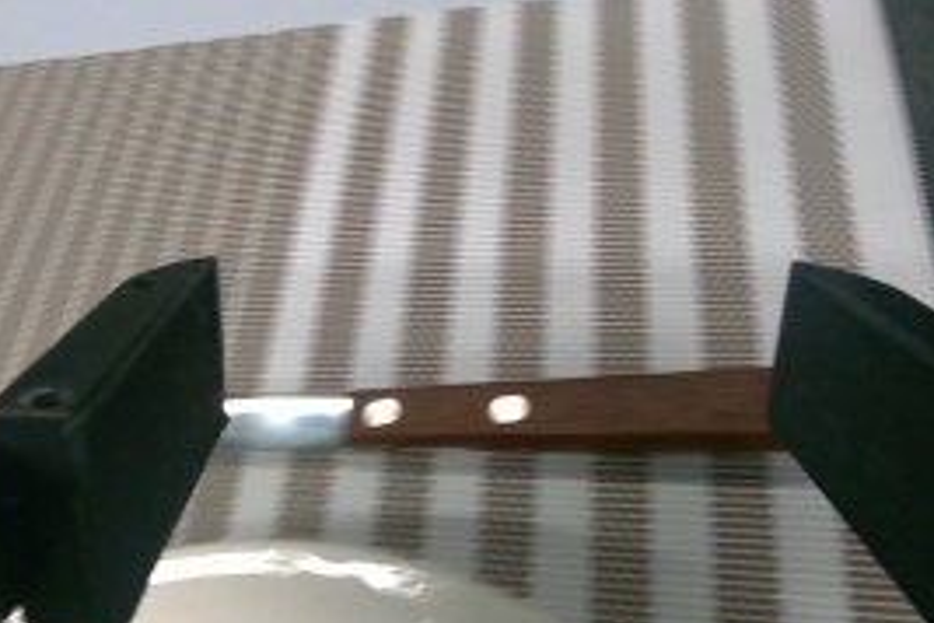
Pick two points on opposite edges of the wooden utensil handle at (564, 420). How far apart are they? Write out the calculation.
Actual size ≈ 1.5 cm
Edges: (564, 379), (564, 449)
Size in the image = 449 - 379 = 70 px
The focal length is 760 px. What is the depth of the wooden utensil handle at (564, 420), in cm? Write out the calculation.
Distance from the camera = focal length · actual size / size in the image = 760 · 1.5 / 70 = 16.3 cm
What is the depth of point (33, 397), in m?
0.068
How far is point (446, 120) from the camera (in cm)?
21.4
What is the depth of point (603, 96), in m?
0.205
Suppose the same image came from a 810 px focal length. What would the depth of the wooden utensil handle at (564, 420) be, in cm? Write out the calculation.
Distance from the camera = focal length · actual size / size in the image = 810 · 1.5 / 70 = 17.4 cm
